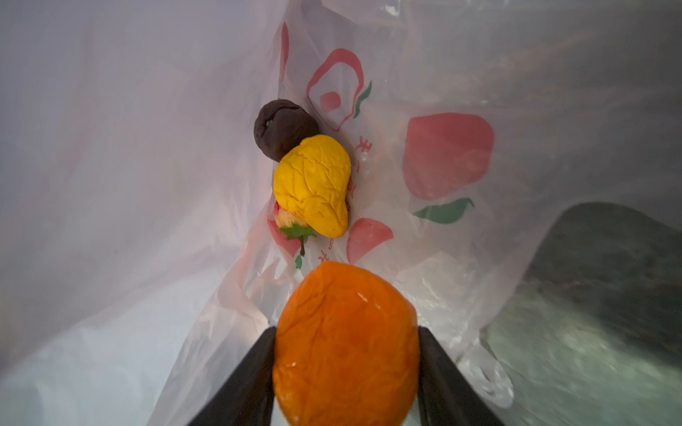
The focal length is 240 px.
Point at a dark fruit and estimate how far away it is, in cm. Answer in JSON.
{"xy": [280, 125], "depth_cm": 20.6}
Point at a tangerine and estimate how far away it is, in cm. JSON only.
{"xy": [342, 369], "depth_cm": 7.6}
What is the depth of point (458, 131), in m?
0.131
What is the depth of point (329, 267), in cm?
9.7
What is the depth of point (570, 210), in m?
0.100
